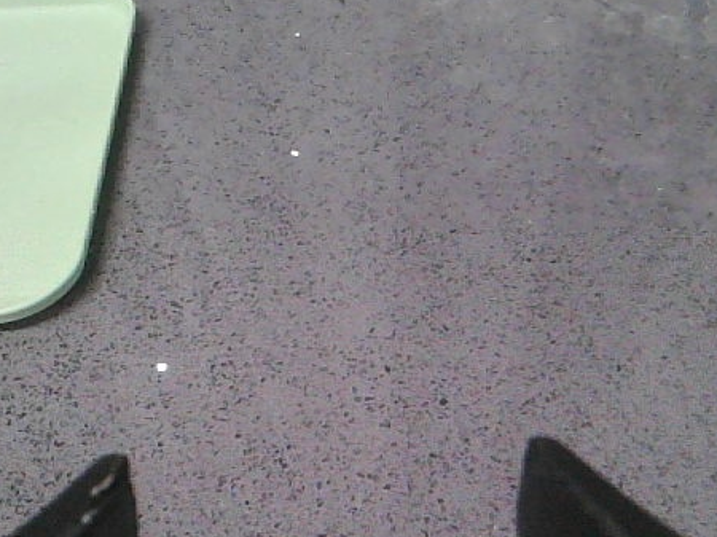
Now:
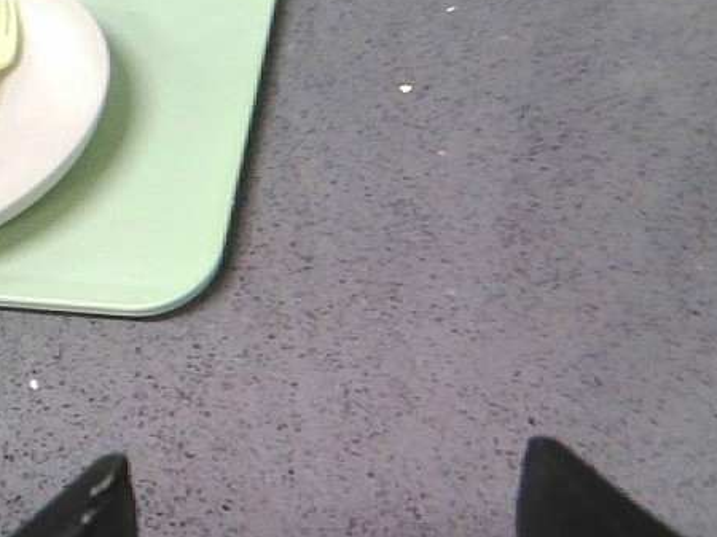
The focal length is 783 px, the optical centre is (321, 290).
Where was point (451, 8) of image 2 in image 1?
[297, 34]
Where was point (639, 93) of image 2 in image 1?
[469, 86]
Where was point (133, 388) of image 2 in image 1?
[0, 390]
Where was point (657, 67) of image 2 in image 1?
[483, 64]
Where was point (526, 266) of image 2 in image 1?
[377, 239]
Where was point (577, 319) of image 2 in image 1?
[425, 279]
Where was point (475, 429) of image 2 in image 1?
[336, 384]
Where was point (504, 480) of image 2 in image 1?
[365, 425]
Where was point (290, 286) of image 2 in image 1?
[155, 281]
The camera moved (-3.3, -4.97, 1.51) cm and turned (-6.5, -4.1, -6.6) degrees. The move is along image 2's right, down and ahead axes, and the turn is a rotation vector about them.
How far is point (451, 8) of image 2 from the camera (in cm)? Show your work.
In image 1: (297, 34)
Lens distortion: small
Without the rotation = (297, 34) rotated by (6.5, 4.1, 6.6) degrees = (389, -67)
Parallax in y = -67 - 8 = -75 px
Pixels from centre = -67 - 290 = -357 px
Depth = (focal length × move down - pixels from centre × move ahead) / parallax = (783 × (-4.97) - (-357) × 1.51) / (-75) = (-3891.51 - (-539.07)) / (-75) = -3352.44 / (-75) = 44.7 cm
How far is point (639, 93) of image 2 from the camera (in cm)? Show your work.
In image 1: (469, 86)
Lens distortion: small
Without the rotation = (469, 86) rotated by (6.5, 4.1, 6.6) degrees = (564, 6)
Parallax in y = 6 - 93 = -87 px
Pixels from centre = 6 - 290 = -284 px
Depth = (focal length × move down - pixels from centre × move ahead) / parallax = (783 × (-4.97) - (-284) × 1.51) / (-87) = (-3891.51 - (-428.84)) / (-87) = -3462.67 / (-87) = 39.8 cm
